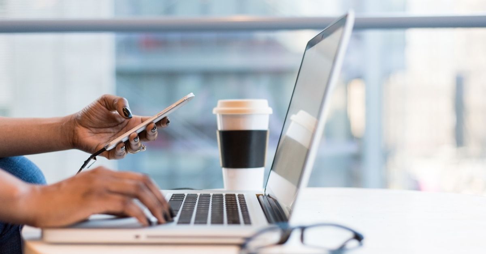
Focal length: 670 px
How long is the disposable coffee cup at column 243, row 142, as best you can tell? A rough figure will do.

The physical length of the disposable coffee cup at column 243, row 142 comes to roughly 14 cm.

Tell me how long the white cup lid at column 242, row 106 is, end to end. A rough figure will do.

The actual length of the white cup lid at column 242, row 106 is close to 9 cm.

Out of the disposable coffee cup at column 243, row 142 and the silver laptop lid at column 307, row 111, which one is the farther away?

Of the disposable coffee cup at column 243, row 142 and the silver laptop lid at column 307, row 111, the more distant from the viewpoint is the disposable coffee cup.

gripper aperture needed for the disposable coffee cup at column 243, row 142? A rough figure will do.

Edge to edge, the disposable coffee cup at column 243, row 142 spans 7 cm.

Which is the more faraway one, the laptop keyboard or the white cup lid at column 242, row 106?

Of the pair the laptop keyboard and the white cup lid at column 242, row 106, the one farther out is the white cup lid.

